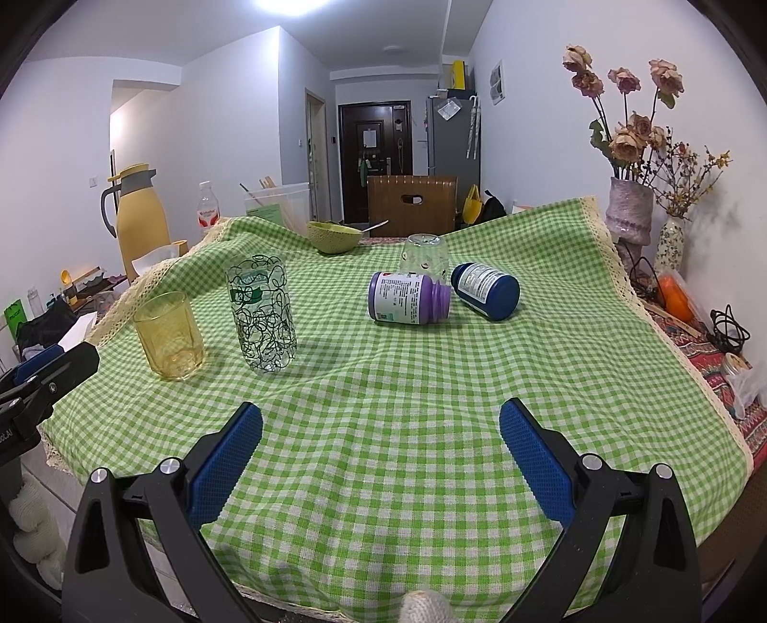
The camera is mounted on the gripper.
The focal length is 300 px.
Question: If you covered the half of the photo that does show the yellow cup, which half would stay visible, right or left?
Answer: Right.

Question: If the photo were rotated 180 degrees, which side of the yellow cup would the blue bottle at (485, 288) be on, right or left?
Answer: Left.

